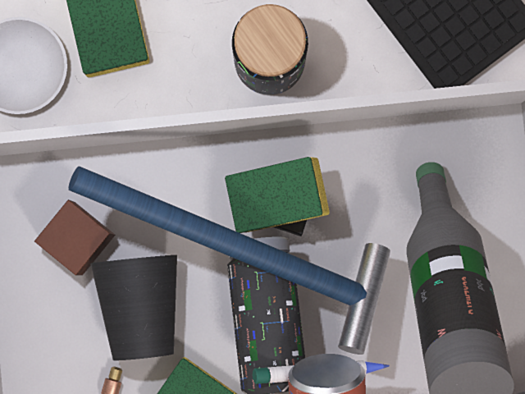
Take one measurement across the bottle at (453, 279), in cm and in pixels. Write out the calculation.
Real size ≈ 7.4 cm
Endpoints: (412, 287), (489, 274)
Size in the image = √((489 − 412)² + (287 − 274)²) = 78 px
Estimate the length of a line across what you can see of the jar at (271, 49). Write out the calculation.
Real size ≈ 7.3 cm
Endpoints: (232, 49), (307, 49)
Size in the image = 307 − 232 = 75 px
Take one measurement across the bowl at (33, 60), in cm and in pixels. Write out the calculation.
Real size ≈ 9.7 cm
Endpoints: (33, 19), (33, 111)
Size in the image = 111 − 19 = 92 px
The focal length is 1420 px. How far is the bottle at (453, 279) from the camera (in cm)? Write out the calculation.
Depth = focal length × real size ÷ size in the image = 1420 × 7.4 ÷ 78 = 134.7 cm
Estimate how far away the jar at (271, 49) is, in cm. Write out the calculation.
Depth = focal length × real size ÷ size in the image = 1420 × 7.3 ÷ 75 = 138.2 cm
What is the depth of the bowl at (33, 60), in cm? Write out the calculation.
Depth = focal length × real size ÷ size in the image = 1420 × 9.7 ÷ 92 = 149.7 cm
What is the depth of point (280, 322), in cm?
139.6
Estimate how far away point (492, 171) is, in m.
1.51
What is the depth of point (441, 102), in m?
1.43
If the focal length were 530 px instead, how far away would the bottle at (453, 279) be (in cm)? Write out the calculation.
Depth = focal length × real size ÷ size in the image = 530 × 7.4 ÷ 78 = 50.3 cm
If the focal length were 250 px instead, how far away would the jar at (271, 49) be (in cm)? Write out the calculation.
Depth = focal length × real size ÷ size in the image = 250 × 7.3 ÷ 75 = 24.3 cm
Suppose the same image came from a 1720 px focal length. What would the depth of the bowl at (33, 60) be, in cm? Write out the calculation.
Depth = focal length × real size ÷ size in the image = 1720 × 9.7 ÷ 92 = 181.3 cm
